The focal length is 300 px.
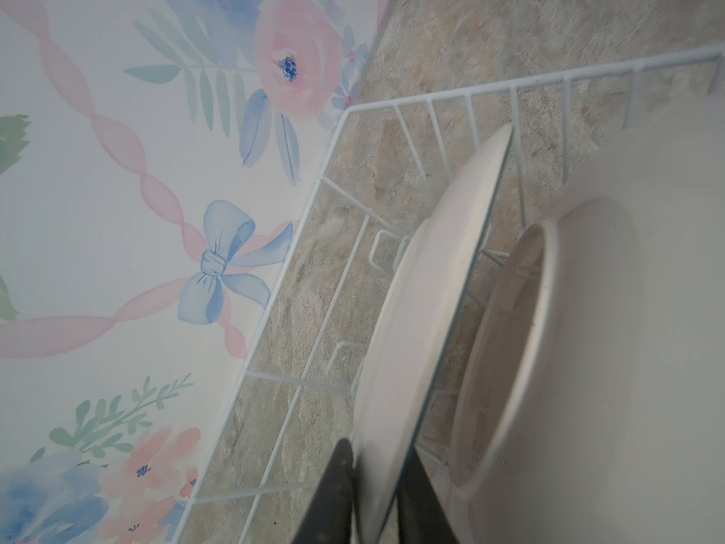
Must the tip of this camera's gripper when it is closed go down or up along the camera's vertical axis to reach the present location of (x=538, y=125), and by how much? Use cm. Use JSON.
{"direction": "up", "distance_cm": 17.1}

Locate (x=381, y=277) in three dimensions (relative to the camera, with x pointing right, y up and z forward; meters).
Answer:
(0.020, -0.006, 0.314)

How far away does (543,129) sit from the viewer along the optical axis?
0.844 feet

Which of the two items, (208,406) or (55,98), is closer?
(55,98)

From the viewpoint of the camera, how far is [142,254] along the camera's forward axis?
12.86 inches

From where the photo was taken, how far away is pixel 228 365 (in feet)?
1.353

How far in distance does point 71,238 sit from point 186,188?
0.352 feet

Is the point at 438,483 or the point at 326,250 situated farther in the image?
the point at 326,250

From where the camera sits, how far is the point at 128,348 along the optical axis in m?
0.332

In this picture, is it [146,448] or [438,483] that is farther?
[146,448]

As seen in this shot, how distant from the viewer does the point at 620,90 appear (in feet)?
0.754

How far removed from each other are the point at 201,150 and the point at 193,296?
156 millimetres

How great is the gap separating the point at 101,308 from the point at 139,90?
201 mm

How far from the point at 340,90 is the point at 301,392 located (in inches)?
15.69

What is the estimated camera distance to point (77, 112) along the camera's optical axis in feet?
0.909

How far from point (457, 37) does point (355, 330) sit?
0.334 m

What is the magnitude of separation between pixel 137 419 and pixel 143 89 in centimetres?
32.4

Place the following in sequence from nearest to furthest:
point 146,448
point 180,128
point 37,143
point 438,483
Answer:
point 438,483, point 37,143, point 180,128, point 146,448

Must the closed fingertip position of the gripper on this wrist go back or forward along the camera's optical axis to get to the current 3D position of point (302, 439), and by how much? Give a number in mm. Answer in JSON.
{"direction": "forward", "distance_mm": 216}

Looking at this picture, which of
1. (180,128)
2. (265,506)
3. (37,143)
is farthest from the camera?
(180,128)

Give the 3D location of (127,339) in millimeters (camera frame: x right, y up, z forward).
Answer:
(-247, -67, 330)

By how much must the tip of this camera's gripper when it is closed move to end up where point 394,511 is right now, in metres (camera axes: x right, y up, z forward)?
(0.005, -0.003, -0.018)

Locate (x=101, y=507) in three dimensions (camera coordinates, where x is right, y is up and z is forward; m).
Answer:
(-0.285, -0.240, 0.338)

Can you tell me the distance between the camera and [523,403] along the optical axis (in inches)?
3.28

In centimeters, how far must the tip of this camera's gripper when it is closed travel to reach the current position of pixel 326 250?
29.6

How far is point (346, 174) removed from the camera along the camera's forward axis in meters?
0.398

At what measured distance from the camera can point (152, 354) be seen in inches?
13.71
